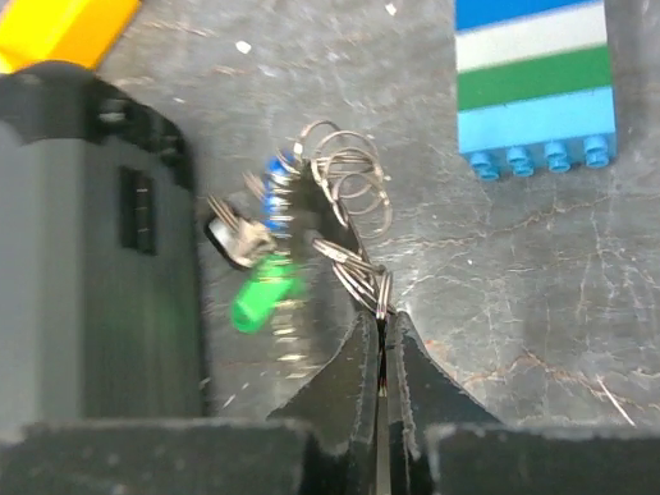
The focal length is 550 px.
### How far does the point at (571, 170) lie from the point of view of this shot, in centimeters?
Roughly 24.1 centimeters

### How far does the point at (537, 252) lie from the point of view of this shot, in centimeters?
Roughly 24.2 centimeters

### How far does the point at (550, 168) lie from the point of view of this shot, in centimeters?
Roughly 23.5 centimeters

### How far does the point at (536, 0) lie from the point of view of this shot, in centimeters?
Roughly 23.1 centimeters

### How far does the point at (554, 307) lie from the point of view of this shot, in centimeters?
Roughly 23.4 centimeters

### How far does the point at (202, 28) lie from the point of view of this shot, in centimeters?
Roughly 36.9 centimeters

